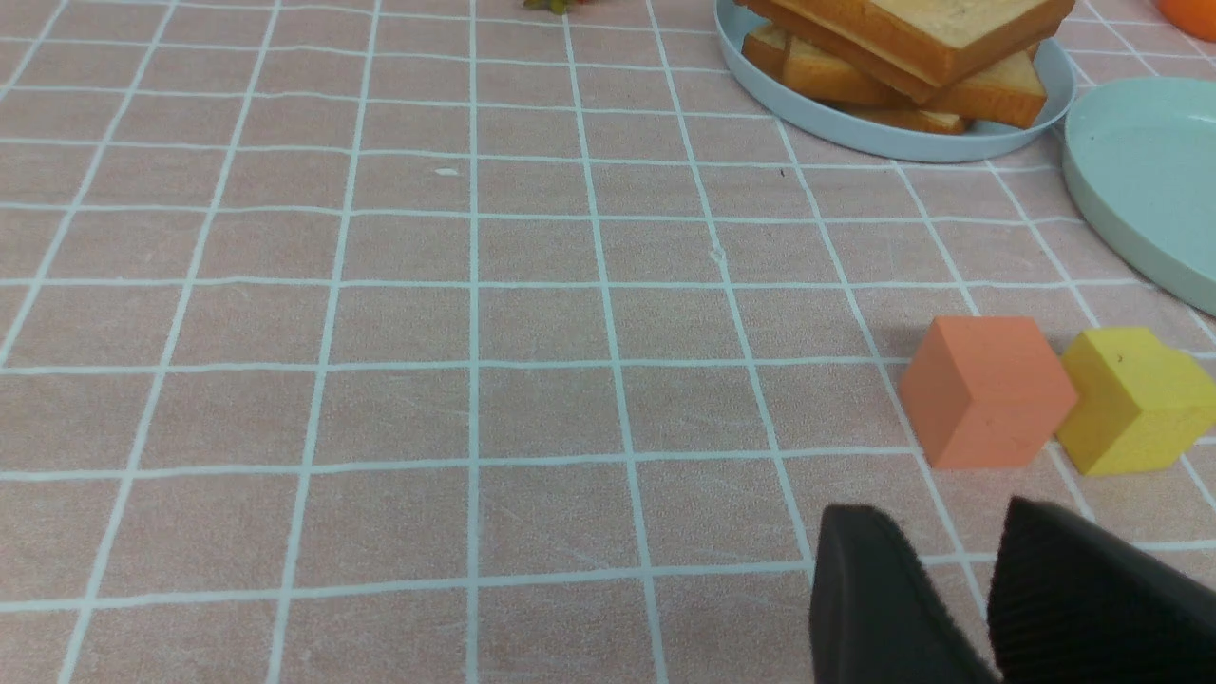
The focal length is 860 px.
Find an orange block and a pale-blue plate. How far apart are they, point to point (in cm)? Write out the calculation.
Orange block: pixel (985, 386), depth ≈ 26.3 cm
Pale-blue plate: pixel (1142, 122), depth ≈ 44.8 cm
Offset in the image plane ≈ 20.8 cm
Depth offset = 44.8 − 26.3 = 18.5 cm
Distance = √(offset in the image plane² + depth offset²) = √(20.8² + 18.5²) = 27.8 cm
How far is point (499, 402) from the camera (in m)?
0.280
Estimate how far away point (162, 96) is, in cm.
37.0
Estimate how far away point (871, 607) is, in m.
0.092
